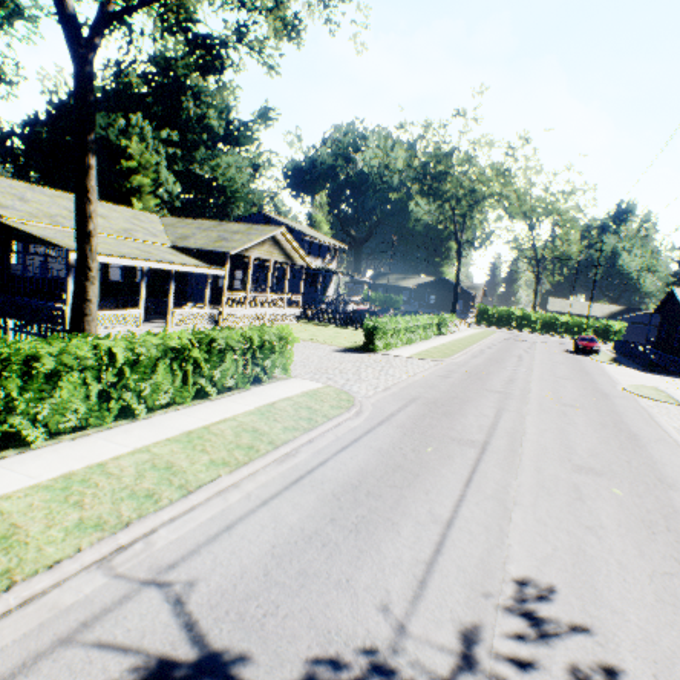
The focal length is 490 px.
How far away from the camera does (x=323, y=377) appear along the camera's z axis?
58.6 ft

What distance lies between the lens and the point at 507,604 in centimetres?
571

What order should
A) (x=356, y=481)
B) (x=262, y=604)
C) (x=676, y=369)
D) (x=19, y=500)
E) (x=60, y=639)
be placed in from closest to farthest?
1. (x=60, y=639)
2. (x=262, y=604)
3. (x=19, y=500)
4. (x=356, y=481)
5. (x=676, y=369)

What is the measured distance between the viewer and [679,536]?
26.5 ft

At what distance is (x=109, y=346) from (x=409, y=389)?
10650 millimetres

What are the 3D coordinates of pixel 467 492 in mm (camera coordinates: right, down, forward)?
(2374, 2827, 8928)

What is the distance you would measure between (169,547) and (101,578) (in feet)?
2.85

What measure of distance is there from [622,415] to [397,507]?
44.5ft

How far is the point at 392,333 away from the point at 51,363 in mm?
21580

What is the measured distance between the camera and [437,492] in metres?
8.77

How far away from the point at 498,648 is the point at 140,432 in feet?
24.7

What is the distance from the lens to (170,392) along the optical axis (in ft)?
37.4

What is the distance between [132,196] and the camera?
2062 inches

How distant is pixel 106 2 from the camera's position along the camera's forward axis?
44.3ft

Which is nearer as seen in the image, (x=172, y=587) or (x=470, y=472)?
(x=172, y=587)

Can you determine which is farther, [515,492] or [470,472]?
[470,472]

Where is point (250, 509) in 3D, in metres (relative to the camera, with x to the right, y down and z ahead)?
(-1.34, 2.56, 7.39)

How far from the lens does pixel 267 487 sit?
8.20 metres

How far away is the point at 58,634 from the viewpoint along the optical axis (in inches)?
180

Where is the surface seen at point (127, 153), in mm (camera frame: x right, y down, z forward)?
(-22163, -19446, 52606)

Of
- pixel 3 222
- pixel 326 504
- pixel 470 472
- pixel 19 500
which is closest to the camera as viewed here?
pixel 19 500

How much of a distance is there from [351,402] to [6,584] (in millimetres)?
10129

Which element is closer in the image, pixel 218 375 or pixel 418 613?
pixel 418 613
